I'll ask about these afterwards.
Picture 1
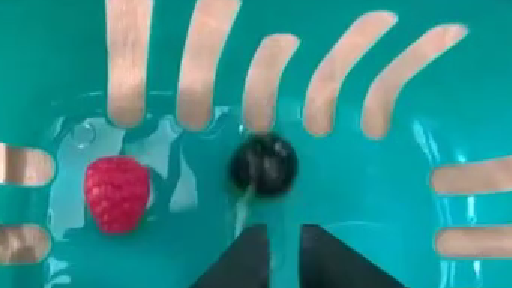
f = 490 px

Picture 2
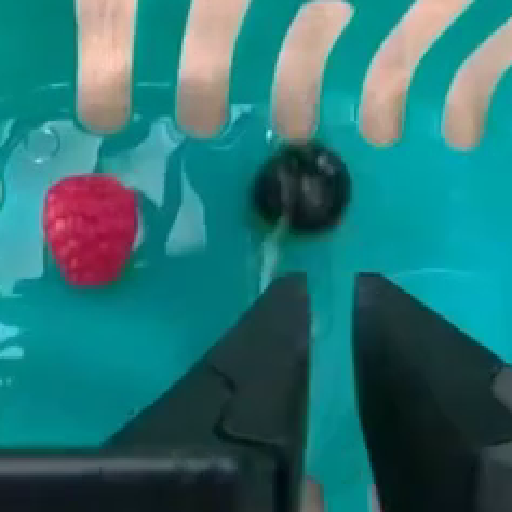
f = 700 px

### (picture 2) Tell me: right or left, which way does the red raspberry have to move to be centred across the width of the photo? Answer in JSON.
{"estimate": "right"}

